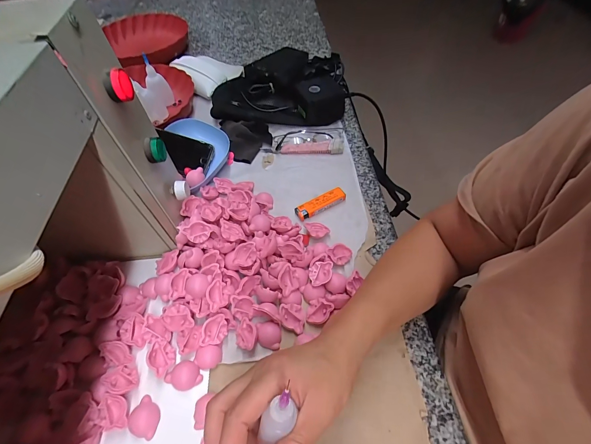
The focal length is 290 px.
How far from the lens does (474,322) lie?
0.844ft

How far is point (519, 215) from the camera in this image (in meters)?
0.238

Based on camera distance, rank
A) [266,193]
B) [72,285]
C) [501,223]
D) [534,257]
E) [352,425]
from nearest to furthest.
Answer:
[534,257]
[501,223]
[352,425]
[72,285]
[266,193]

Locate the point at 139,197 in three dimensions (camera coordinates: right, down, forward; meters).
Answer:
(-0.165, -0.026, 0.309)

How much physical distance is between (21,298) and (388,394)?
425 millimetres

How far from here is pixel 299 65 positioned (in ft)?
2.122

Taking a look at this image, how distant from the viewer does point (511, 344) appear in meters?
0.228

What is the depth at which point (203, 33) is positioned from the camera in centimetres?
88.9

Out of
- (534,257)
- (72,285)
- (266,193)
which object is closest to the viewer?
(534,257)

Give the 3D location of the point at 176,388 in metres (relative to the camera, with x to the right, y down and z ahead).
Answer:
(-0.127, 0.177, 0.312)

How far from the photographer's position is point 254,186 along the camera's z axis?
1.603 ft

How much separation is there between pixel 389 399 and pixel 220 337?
0.642 feet

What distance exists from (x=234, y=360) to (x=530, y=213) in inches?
12.62

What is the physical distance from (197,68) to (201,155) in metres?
0.270

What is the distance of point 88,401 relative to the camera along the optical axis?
294 millimetres

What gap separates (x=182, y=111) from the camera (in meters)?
0.565

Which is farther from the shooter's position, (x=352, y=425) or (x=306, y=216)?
(x=306, y=216)

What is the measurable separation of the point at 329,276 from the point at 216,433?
214 millimetres

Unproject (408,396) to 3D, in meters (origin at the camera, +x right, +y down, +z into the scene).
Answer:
(0.120, 0.184, 0.309)

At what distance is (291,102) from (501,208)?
46.2 centimetres

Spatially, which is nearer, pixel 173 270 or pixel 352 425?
pixel 352 425

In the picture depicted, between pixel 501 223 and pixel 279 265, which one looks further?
pixel 279 265

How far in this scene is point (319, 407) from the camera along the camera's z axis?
20.9 cm
